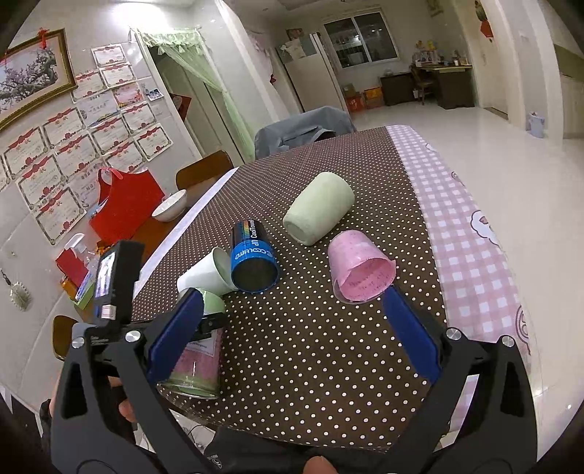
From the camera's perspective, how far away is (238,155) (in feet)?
8.271

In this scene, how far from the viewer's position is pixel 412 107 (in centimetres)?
325.3

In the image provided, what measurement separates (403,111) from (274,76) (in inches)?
89.61

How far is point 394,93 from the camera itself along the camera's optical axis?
3.635 metres

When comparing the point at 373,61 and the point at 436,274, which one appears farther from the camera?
the point at 373,61

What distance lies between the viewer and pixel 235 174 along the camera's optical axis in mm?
851

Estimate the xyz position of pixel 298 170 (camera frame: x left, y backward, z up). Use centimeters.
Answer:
(-1.4, -63.4, 15.8)

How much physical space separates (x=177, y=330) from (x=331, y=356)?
0.175 metres

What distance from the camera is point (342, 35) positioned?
3390mm

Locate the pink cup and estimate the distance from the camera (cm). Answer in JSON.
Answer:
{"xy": [360, 269], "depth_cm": 22.4}

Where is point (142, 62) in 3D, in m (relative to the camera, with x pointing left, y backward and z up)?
(1.158, -1.080, 1.249)

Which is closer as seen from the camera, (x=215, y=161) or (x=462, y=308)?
(x=462, y=308)

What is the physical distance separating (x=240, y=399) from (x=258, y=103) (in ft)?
8.334

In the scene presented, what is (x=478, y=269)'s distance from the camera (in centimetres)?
19.6

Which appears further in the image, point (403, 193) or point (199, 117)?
point (199, 117)

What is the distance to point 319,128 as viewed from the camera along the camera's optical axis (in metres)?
0.974

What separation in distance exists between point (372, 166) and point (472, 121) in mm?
3022

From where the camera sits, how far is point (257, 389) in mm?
194
